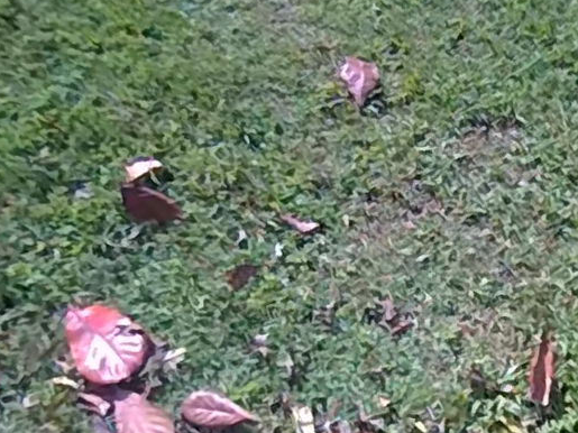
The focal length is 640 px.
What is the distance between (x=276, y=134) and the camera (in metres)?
1.642

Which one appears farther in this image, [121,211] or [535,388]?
[121,211]

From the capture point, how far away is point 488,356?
123.5 cm

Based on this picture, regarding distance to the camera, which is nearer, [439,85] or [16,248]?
[16,248]

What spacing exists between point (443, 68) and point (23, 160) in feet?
3.455

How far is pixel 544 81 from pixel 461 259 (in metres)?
0.607

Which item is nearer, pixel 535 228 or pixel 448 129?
pixel 535 228

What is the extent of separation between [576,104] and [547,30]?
28.5cm

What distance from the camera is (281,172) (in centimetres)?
156.5

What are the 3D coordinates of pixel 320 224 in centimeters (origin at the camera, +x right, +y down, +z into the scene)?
(7.9, 1.9, 146.5)

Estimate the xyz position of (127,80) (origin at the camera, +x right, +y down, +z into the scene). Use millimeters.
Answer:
(-392, -346, 1731)

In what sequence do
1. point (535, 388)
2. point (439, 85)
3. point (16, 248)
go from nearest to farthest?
point (535, 388), point (16, 248), point (439, 85)

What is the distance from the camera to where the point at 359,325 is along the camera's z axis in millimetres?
1311

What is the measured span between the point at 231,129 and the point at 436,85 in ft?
1.777

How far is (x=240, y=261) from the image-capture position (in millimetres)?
1419

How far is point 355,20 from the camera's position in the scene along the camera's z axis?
190.0 centimetres

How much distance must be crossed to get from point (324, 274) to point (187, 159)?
45.7 centimetres

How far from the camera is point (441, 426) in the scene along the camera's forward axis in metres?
1.152

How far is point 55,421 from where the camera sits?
1294 mm

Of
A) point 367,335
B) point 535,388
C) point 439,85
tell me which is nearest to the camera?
point 535,388

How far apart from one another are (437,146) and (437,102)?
0.479ft

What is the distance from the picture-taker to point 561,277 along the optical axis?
1322 mm

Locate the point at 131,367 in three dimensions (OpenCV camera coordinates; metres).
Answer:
(-0.287, 0.288, 1.311)
